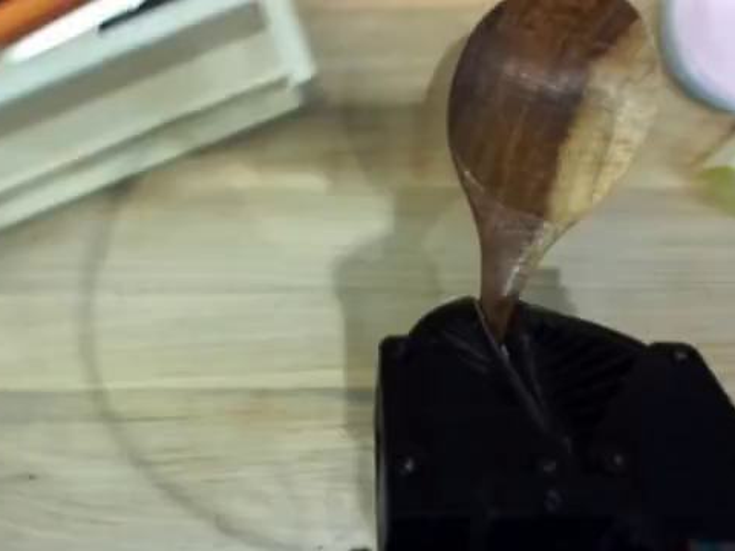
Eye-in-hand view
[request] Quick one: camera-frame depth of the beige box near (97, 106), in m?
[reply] Estimated at 0.241 meters.
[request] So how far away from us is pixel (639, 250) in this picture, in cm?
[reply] 25.7 centimeters, roughly.
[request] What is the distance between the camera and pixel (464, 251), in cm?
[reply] Depth: 25.8 centimeters.
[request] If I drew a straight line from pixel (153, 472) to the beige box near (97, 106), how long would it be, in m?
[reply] It's about 0.168 meters.
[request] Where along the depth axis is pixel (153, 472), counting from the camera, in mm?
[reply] I'd say 264 millimeters.
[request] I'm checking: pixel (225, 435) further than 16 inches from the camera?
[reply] No
